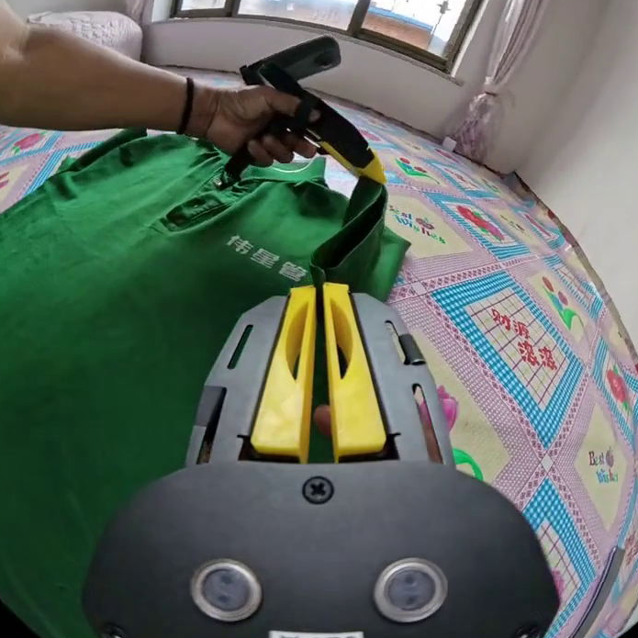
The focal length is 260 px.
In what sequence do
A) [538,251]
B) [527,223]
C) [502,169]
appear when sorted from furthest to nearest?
[502,169]
[527,223]
[538,251]

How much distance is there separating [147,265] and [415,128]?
5.426ft

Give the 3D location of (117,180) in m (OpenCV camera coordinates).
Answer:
(-0.317, -0.205, 0.291)

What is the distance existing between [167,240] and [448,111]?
165.7 cm

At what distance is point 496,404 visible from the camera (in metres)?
0.238

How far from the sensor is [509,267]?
1.439 feet

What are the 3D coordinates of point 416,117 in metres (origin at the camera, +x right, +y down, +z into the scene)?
(0.578, -1.180, 1.158)

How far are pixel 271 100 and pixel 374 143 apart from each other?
0.709 meters

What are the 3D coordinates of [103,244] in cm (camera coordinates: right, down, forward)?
(-24.5, -7.6, 22.3)

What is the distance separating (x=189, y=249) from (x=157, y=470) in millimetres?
215

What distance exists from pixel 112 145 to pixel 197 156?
0.164m

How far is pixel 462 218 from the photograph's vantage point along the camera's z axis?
0.518m

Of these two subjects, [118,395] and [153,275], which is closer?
[118,395]

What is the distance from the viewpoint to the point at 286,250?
0.296 metres

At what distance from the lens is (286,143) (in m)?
0.207

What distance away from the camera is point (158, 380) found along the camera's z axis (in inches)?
6.95

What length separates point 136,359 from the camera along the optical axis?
17.8cm

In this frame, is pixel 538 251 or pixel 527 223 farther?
pixel 527 223

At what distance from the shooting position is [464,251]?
0.419 meters

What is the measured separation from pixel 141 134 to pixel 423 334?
1.860 ft

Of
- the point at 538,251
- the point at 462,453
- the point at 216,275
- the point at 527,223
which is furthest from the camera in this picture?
the point at 527,223

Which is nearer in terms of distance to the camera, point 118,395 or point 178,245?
point 118,395

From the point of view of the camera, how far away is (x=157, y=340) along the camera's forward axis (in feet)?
0.635
